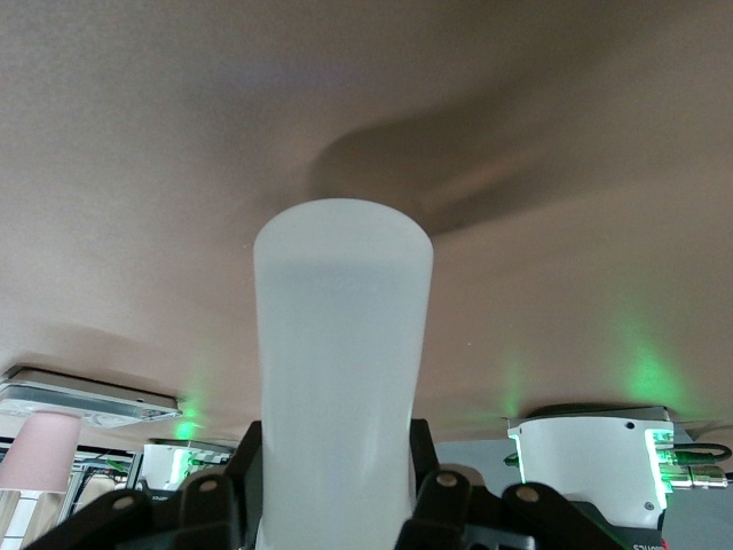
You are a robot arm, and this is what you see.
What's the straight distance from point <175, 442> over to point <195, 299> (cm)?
101 cm.

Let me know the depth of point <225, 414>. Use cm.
71 cm.

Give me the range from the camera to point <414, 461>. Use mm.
129 mm.

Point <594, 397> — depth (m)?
0.45 m.

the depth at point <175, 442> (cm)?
113 cm.

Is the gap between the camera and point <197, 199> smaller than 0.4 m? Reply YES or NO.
YES.

